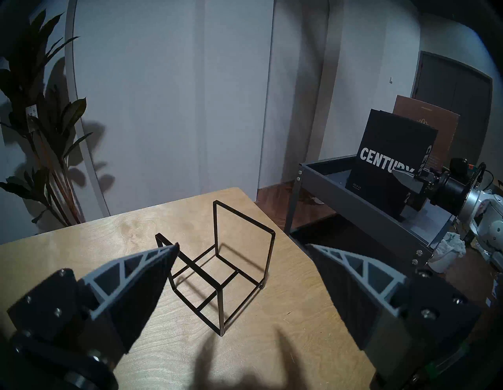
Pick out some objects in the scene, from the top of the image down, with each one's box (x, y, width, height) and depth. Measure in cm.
- black book: [346, 110, 91, 108], 37.5 cm
- gray metal cart: [284, 155, 171, 119], 28.4 cm

